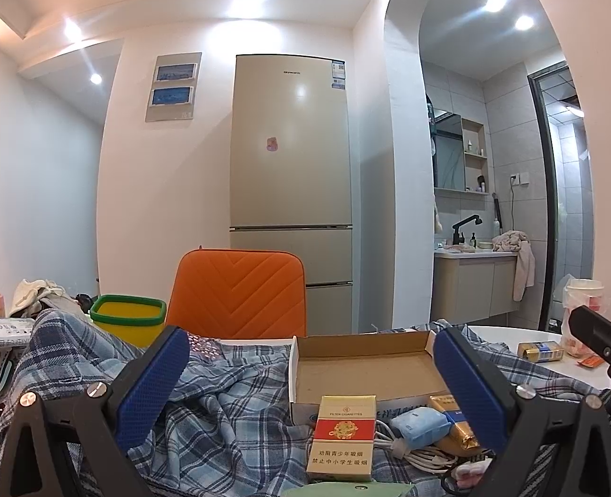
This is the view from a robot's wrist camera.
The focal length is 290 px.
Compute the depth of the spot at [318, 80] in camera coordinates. approx. 116.9 cm
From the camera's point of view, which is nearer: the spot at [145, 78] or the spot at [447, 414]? the spot at [447, 414]
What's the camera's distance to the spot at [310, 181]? approx. 119.2 cm
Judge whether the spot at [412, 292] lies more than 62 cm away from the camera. yes
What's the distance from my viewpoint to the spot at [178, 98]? approx. 151.0 cm
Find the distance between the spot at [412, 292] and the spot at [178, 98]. approx. 177.2 cm
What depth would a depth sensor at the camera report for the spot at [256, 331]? approx. 63.2 cm
